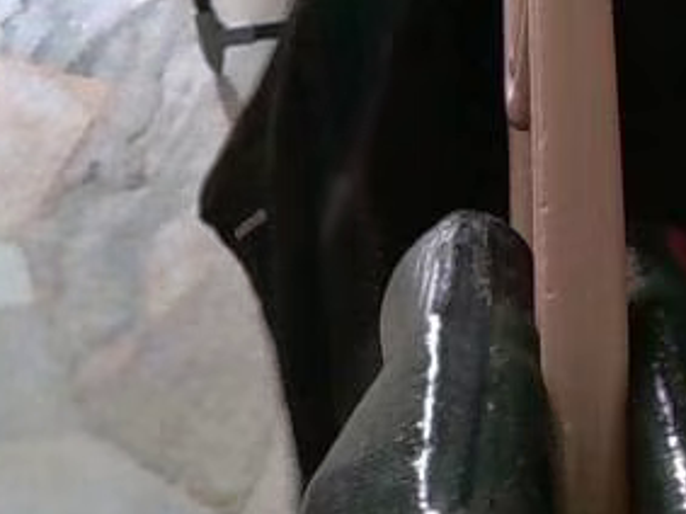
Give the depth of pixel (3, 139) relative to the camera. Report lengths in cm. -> 102.7 centimetres
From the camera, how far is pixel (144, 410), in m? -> 0.858 metres
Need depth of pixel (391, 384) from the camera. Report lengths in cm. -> 6.8 centimetres
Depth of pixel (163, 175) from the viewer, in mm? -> 985 millimetres
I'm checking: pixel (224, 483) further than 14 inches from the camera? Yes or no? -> Yes
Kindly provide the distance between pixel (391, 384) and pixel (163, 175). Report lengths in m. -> 0.938 metres
